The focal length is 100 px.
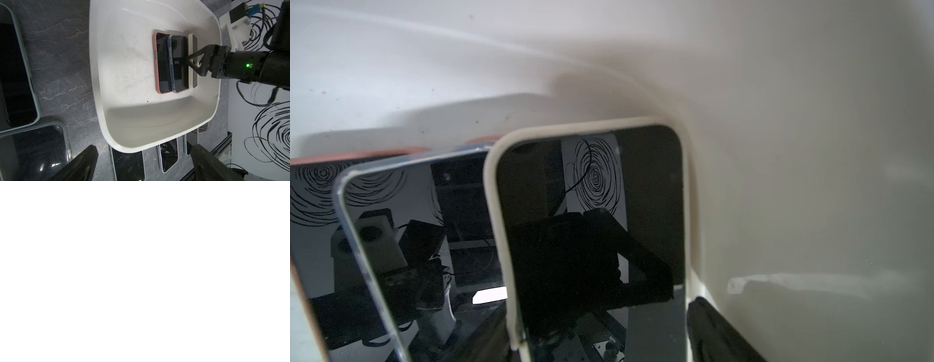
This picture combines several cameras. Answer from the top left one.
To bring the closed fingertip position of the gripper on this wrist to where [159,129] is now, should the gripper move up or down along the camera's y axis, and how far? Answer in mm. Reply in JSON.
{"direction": "down", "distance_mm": 28}

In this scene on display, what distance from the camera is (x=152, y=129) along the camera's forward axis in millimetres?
219

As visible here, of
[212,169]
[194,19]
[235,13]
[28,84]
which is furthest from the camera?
[194,19]

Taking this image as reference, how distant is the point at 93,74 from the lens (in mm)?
118

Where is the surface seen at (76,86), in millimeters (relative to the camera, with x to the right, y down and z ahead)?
(-118, -8, 179)

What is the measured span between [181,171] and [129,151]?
12.78 inches

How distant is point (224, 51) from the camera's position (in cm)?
21.9

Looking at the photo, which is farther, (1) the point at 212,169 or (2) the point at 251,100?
(2) the point at 251,100

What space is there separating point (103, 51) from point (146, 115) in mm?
169

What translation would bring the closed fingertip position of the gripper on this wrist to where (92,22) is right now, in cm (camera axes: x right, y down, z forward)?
(-5.9, -12.5, 2.0)

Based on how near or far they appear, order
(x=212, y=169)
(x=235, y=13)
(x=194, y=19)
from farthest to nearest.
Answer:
(x=194, y=19)
(x=235, y=13)
(x=212, y=169)

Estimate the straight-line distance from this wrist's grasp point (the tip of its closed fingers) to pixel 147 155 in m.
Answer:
0.21

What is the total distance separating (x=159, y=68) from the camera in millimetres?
261

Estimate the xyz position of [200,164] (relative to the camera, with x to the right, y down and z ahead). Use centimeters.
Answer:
(4.8, 5.8, 8.6)

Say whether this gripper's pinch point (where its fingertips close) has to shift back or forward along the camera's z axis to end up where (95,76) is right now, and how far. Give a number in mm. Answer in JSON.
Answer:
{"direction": "forward", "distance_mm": 24}

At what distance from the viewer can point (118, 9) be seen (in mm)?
208

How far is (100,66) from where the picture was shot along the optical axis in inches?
7.68

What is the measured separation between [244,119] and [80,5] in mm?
837

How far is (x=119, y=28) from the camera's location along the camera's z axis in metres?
0.21

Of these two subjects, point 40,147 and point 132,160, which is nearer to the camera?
point 40,147

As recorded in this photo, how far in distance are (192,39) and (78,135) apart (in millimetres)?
350

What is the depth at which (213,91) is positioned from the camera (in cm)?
32.2

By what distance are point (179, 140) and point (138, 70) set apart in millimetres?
267

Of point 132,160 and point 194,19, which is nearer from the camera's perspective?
point 132,160

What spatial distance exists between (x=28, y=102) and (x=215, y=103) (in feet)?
1.38

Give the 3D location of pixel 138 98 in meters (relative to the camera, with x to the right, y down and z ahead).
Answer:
(-0.014, 0.016, 0.246)

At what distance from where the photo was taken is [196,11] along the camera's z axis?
246 millimetres
